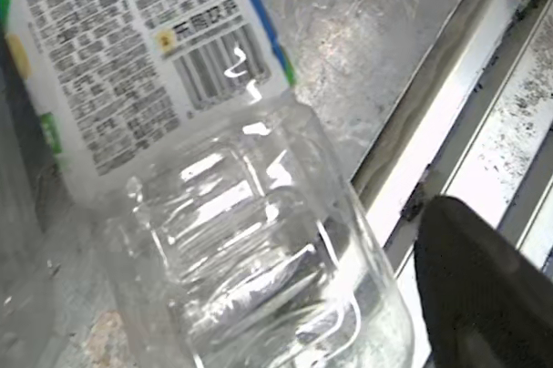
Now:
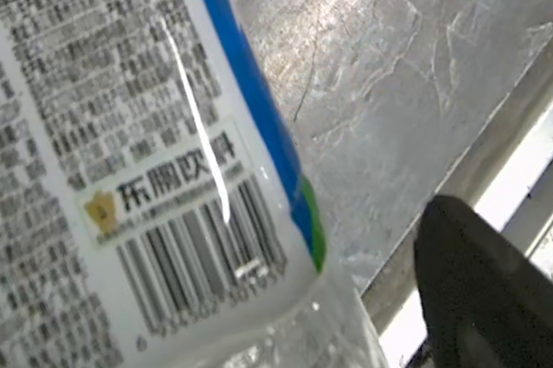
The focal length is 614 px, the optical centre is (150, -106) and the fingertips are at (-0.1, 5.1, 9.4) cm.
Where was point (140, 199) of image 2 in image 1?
[186, 34]
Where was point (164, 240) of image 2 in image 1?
[200, 57]
